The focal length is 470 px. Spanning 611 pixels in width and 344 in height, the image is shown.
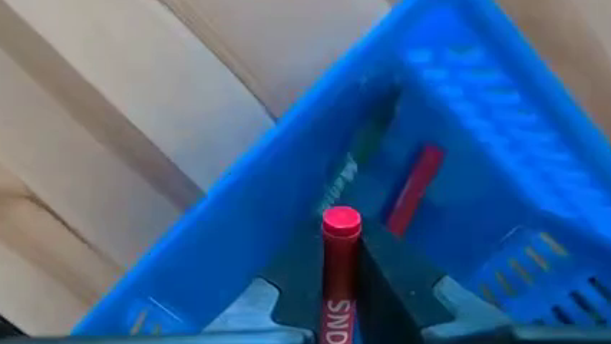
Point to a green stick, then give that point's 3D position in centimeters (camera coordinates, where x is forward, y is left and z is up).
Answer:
(363, 151), at (15.7, -1.9, 0.7)

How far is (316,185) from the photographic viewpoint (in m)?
0.16

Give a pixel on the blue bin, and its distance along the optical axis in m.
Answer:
[504, 187], 0.161 m

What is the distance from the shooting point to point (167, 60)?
0.479 ft

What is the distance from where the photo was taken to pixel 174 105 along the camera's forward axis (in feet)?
0.50

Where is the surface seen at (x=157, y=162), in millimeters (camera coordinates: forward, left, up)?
(158, 51, 3)

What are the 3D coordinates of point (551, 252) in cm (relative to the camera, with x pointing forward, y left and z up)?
(15.9, -8.3, -2.7)

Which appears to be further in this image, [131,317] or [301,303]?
[131,317]

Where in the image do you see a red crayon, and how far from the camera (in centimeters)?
(342, 232), 9.5 centimeters

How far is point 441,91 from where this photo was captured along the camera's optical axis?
5.85 inches

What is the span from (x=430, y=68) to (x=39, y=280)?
0.521 ft

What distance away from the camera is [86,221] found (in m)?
0.16

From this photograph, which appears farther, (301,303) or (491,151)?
(491,151)

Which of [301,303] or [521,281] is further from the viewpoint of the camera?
[521,281]

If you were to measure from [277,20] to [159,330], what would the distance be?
4.64 inches

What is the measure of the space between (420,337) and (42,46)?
142mm

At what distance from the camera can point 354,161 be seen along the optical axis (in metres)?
0.16

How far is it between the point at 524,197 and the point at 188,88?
120 millimetres

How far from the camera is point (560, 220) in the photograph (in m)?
0.16

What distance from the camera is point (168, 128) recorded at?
15.4 cm
